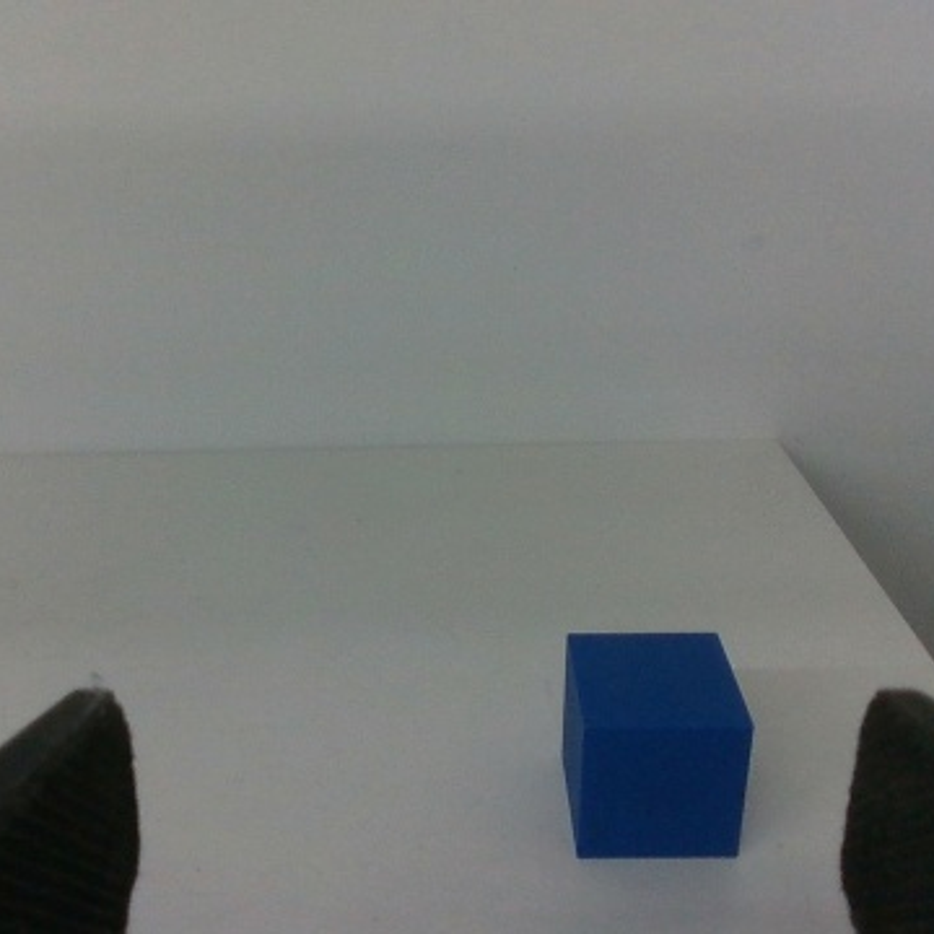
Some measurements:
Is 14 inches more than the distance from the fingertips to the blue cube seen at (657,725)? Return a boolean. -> True
